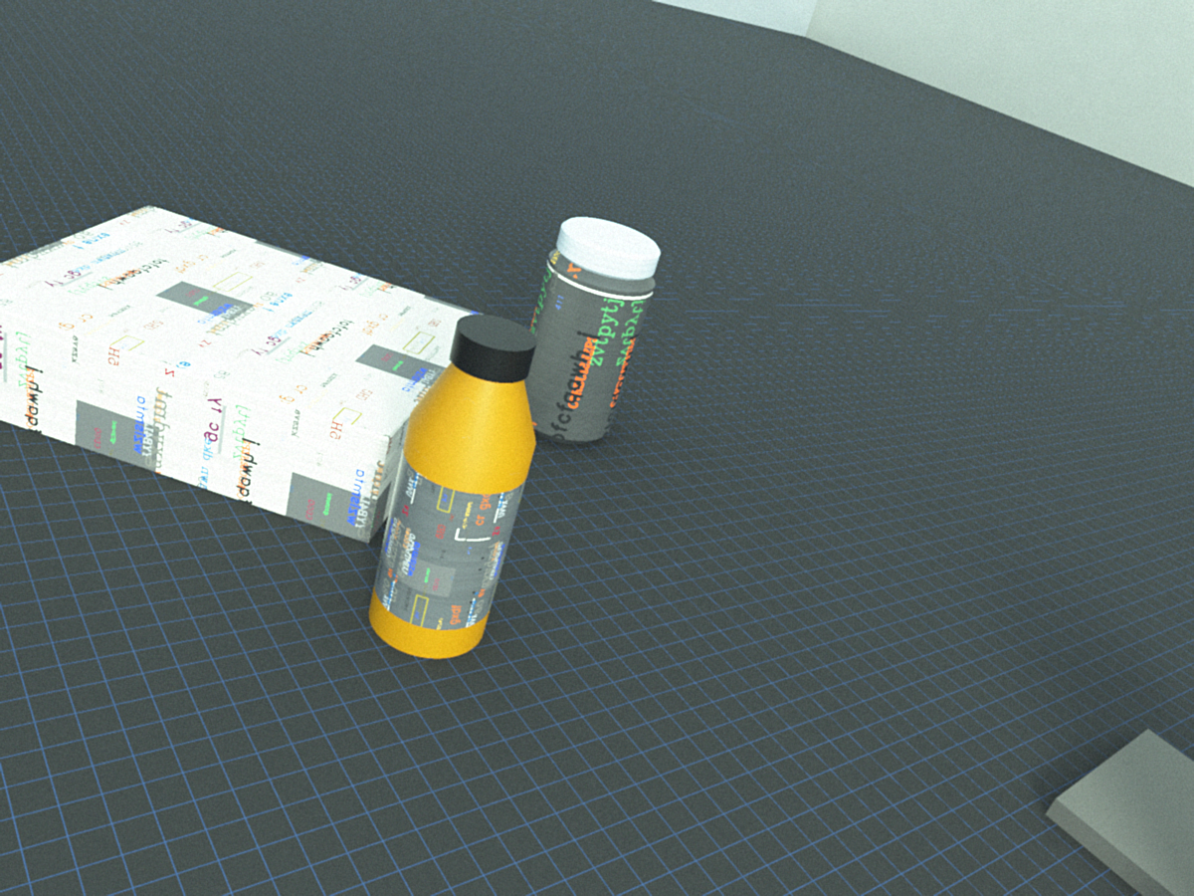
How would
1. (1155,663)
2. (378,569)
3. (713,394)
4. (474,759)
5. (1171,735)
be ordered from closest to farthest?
(474,759) → (378,569) → (1171,735) → (1155,663) → (713,394)

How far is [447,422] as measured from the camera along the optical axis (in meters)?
0.38

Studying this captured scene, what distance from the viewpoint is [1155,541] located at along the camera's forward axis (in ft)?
2.36

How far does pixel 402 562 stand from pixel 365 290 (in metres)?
0.23

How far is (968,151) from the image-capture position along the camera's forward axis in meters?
2.33

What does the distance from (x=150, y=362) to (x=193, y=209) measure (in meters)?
0.36

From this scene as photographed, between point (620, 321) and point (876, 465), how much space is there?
235 mm

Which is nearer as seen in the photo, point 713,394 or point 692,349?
point 713,394

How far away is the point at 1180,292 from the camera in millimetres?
1550

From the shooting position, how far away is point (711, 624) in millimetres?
491

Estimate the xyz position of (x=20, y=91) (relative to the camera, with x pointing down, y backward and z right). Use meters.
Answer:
(-0.311, -0.902, -0.502)

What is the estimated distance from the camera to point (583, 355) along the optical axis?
1.888ft

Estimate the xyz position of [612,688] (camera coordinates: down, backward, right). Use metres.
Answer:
(0.100, -0.433, 0.006)

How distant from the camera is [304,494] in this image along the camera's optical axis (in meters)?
0.47

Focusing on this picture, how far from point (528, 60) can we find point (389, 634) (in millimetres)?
1559

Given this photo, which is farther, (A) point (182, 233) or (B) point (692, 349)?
(B) point (692, 349)

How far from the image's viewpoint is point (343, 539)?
0.47 m
